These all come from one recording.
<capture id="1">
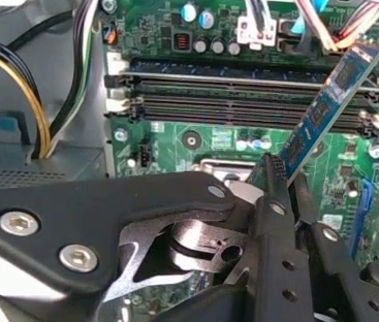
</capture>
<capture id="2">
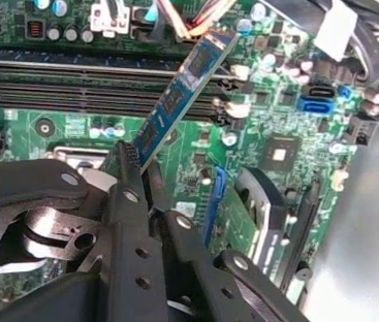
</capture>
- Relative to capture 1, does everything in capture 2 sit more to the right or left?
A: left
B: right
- A
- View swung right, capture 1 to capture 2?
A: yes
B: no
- A
